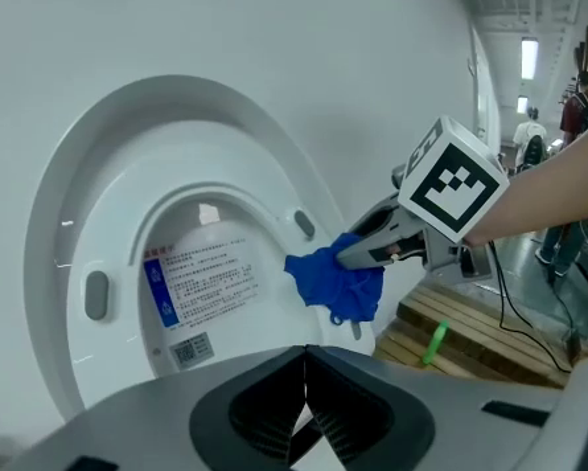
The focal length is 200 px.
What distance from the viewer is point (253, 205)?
23.2 centimetres

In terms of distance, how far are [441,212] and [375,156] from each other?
1.522 ft

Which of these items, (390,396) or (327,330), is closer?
(390,396)

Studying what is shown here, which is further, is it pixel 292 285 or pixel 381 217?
pixel 292 285

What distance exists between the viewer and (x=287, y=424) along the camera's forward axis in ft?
0.28

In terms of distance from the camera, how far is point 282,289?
0.31 meters

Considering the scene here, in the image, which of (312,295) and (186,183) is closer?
(186,183)

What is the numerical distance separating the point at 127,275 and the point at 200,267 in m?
0.09

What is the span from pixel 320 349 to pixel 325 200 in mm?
234

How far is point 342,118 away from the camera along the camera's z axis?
0.43 m

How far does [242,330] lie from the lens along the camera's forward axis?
266 mm

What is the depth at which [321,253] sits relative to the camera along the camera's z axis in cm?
25.5

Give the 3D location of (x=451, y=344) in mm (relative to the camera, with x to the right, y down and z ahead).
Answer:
(783, 542, 751)

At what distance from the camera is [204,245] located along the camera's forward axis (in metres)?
0.24

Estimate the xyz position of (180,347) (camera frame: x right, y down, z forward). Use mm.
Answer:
(-143, 137, 211)

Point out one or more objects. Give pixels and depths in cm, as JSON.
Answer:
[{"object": "grey oval bumper", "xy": [304, 224], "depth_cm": 26.0}, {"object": "blue-and-white printed label", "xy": [197, 282], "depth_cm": 23.0}]

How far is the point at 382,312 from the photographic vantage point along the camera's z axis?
0.87m

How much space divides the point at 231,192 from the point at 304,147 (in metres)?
0.23
